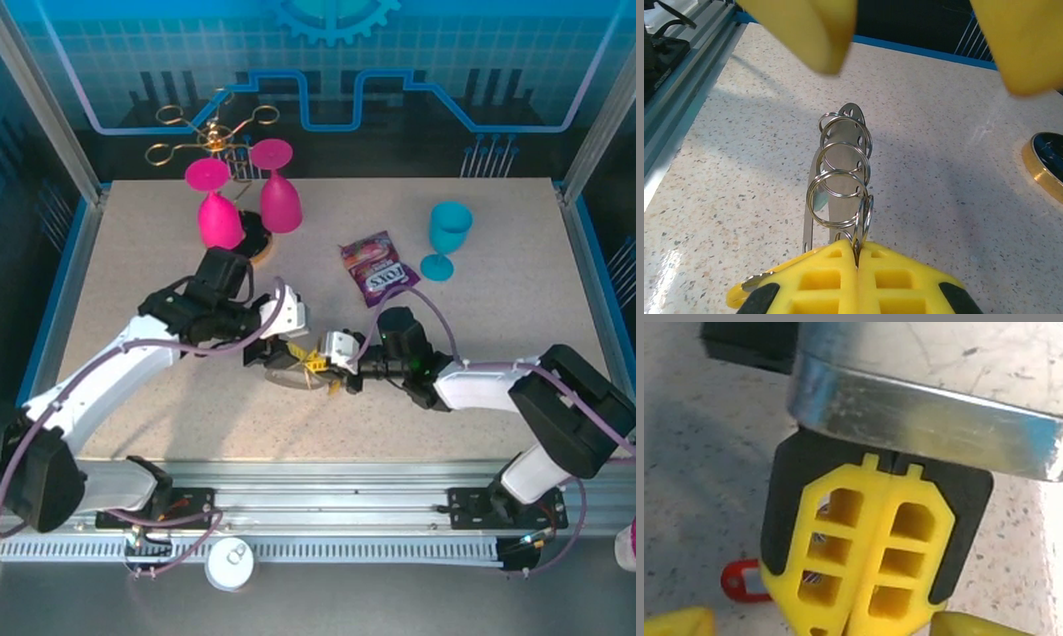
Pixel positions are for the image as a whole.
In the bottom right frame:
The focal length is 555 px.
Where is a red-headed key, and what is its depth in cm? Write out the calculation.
Location: (737, 579)
Edges: (735, 561), (749, 602)
Apparent size = sqrt((749 - 735)**2 + (602 - 561)**2) = 43 px
Physical size ~ 2.2 cm
Depth = focal length * physical size / apparent size = 555 * 2.2 / 43 = 28.4 cm
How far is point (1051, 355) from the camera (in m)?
0.067
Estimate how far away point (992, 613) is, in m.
0.266
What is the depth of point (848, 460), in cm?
13.2
